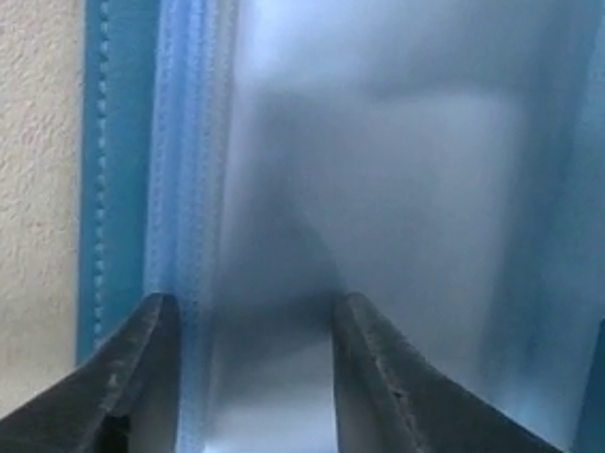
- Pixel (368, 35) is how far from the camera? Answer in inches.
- It's roughly 5.6 inches from the lens.
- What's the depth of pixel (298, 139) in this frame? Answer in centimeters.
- Looks like 14.6 centimeters.
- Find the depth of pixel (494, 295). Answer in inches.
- Approximately 6.3 inches.
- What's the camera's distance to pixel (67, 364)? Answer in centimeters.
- Approximately 16.0 centimeters.
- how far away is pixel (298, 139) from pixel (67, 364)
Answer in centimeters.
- The distance is about 5.7 centimeters.
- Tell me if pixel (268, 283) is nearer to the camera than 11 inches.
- yep
